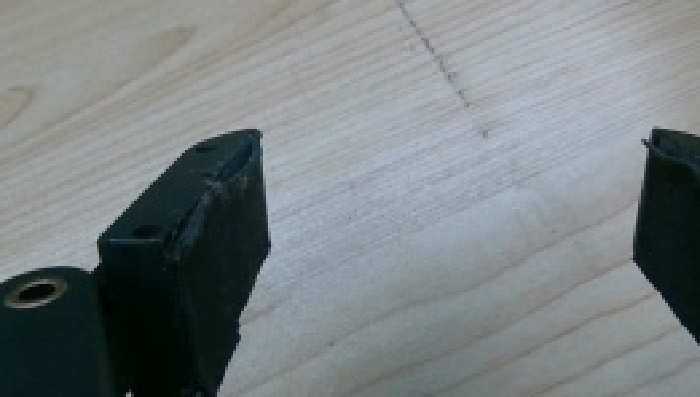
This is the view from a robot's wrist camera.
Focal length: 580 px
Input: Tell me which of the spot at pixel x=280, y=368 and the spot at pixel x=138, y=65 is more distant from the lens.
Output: spot at pixel x=138, y=65
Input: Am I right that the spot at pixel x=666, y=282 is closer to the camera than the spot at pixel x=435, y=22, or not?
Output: Yes
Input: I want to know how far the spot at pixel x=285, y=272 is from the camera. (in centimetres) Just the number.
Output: 14.6
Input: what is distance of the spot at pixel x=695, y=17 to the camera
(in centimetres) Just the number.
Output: 16.6
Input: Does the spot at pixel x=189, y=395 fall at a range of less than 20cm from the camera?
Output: Yes
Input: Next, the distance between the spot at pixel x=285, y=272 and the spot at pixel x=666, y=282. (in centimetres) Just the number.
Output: 8.7
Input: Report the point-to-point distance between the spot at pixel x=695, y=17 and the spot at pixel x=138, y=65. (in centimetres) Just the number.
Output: 17.1
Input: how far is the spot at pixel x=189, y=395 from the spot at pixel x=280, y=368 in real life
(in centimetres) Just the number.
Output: 5.7
